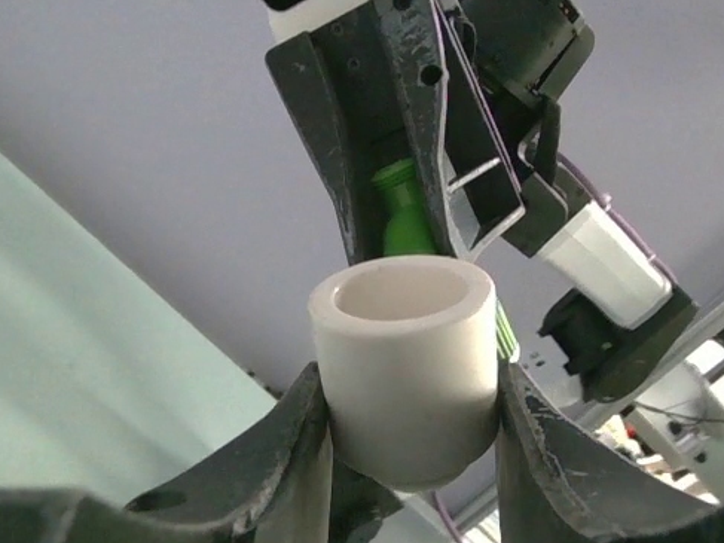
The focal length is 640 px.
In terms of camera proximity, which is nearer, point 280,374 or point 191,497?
point 191,497

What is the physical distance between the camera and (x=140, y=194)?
87.8 centimetres

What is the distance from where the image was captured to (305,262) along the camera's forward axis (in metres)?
0.88

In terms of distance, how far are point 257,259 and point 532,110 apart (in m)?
0.59

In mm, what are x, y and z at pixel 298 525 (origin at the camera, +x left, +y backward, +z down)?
(8, -82, 33)

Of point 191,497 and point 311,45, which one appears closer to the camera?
point 191,497

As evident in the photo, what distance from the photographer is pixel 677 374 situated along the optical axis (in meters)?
0.97

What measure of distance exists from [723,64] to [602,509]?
0.83 metres

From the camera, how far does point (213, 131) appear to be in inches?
33.37

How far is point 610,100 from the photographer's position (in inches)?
29.69

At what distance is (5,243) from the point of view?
0.69 m

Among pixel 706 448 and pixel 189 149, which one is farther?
pixel 706 448

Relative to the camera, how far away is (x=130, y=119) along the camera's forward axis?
85.5cm

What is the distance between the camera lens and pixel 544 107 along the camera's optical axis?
0.34m

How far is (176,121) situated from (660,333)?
638mm

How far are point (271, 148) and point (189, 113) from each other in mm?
109

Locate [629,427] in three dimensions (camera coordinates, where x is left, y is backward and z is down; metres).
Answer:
(-0.449, -1.020, 0.262)
